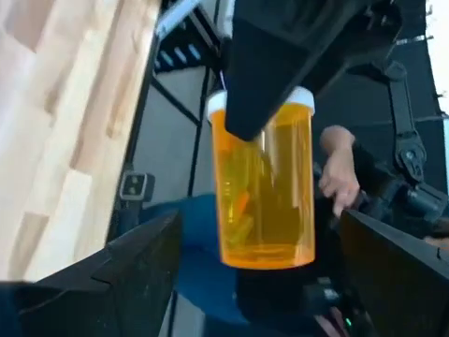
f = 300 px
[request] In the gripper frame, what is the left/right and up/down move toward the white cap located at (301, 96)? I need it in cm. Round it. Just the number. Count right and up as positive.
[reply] 2, 4
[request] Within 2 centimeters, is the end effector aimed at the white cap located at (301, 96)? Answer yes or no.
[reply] no
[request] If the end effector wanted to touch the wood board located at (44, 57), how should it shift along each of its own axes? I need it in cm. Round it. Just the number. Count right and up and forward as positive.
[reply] -27, 6, 32
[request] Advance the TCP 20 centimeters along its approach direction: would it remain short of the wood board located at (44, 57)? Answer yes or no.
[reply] yes
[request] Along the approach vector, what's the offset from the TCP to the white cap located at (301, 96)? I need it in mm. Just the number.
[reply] 46
